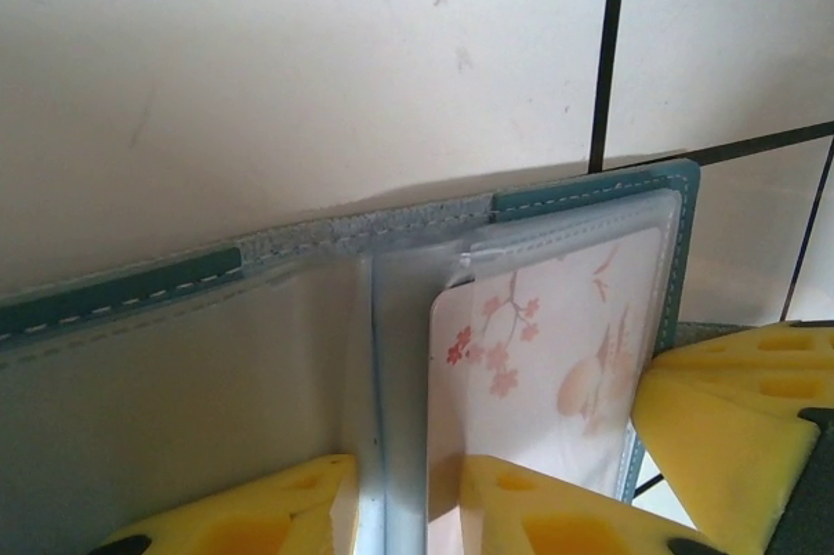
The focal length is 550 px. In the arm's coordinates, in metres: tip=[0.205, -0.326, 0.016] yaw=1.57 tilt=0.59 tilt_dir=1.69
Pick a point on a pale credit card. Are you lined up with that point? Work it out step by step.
Pale credit card: pixel (540, 362)
Where the gripper would land: (408, 479)
Gap right in the image ~ 0.027 m
Gap up in the image ~ 0.015 m
Image right, in the arm's axes = (cos(yaw), sin(yaw)) = (cos(1.57), sin(1.57)) = (0.001, 1.000)
Image up, in the arm's axes = (-sin(yaw), cos(yaw)) = (-1.000, 0.001)
Move = gap right * image right + gap up * image up = 0.027 * (0.001, 1.000) + 0.015 * (-1.000, 0.001) = (-0.015, 0.027) m
New position = tip + move = (0.205, -0.326) + (-0.015, 0.027) = (0.190, -0.299) m
Distance to move = sqrt((-0.015)**2 + 0.027**2) = 0.031 m
Lined up (within 0.02 m)? 0.031 >= 0.02, so no
